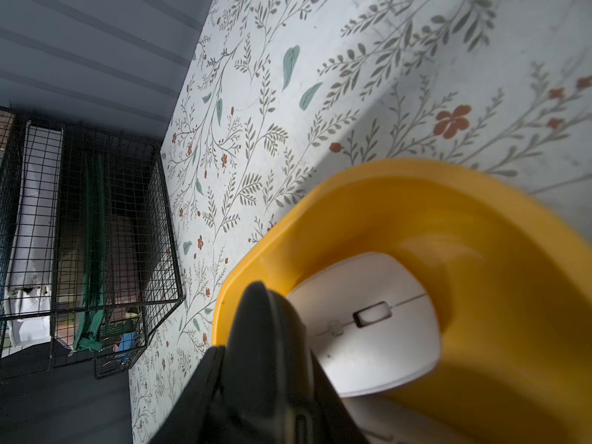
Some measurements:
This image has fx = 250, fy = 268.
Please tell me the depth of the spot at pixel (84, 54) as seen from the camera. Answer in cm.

~31 centimeters.

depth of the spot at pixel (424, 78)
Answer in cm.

~14 centimeters.

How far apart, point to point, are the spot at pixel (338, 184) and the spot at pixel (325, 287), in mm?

~68 millimeters.

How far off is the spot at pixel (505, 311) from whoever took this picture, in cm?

~11 centimeters.

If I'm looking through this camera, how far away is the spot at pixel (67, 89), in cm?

~34 centimeters.

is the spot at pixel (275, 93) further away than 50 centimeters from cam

No.

